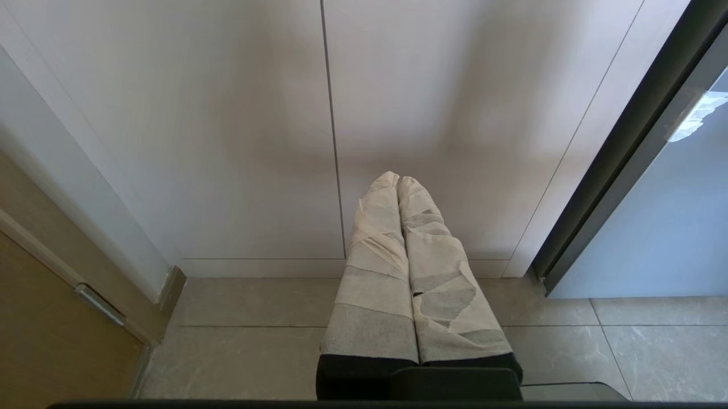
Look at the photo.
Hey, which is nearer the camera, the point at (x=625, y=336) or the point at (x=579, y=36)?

The point at (x=579, y=36) is nearer.

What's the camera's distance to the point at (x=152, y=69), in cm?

Its depth is about 60.3cm.

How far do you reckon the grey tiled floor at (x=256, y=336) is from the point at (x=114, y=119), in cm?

Around 63.2cm, point to point.

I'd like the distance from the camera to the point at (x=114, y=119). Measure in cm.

Estimated at 67.5cm.

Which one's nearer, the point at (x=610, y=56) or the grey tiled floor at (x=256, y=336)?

The closer one is the point at (x=610, y=56).

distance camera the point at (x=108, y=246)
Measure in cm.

The point at (x=108, y=246) sits about 79.0cm away.

